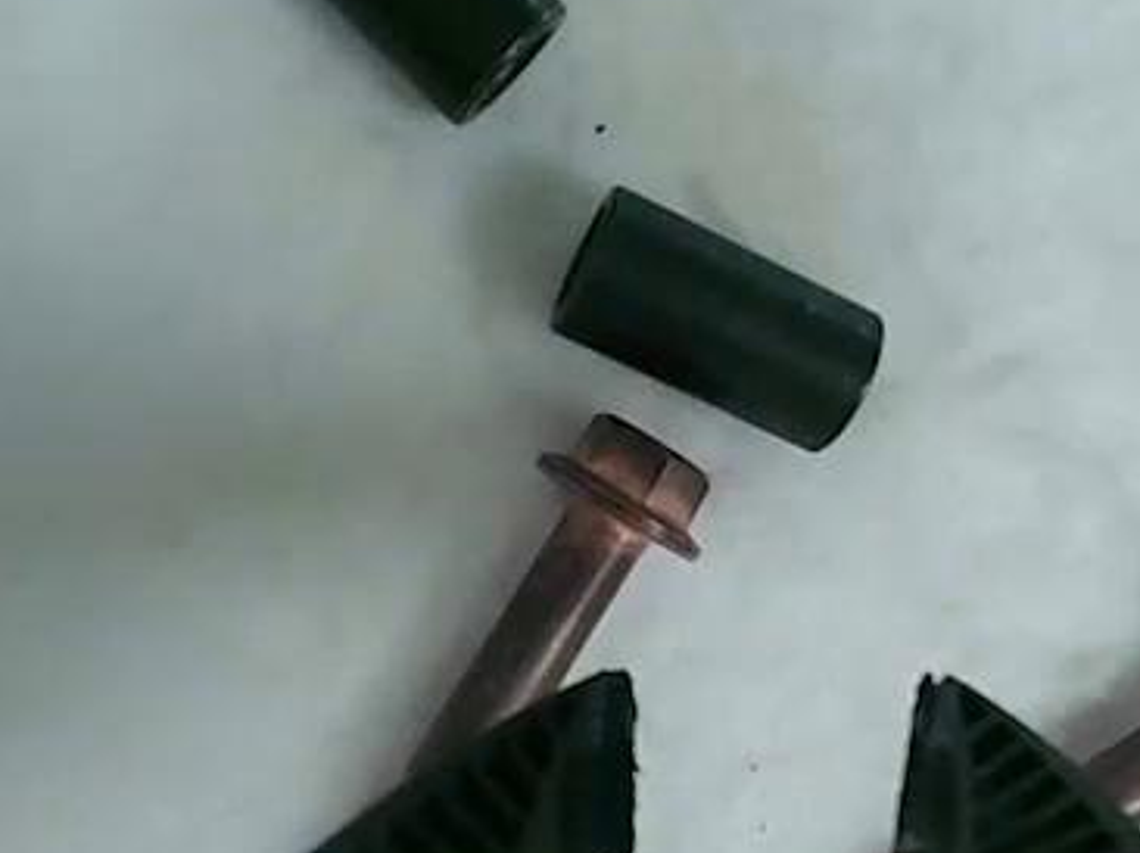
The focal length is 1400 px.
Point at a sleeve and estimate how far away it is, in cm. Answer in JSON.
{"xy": [717, 319], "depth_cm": 15.1}
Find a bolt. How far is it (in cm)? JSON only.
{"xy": [540, 624], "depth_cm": 15.7}
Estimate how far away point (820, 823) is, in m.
0.170
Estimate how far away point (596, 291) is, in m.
0.149
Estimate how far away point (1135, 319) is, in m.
0.181
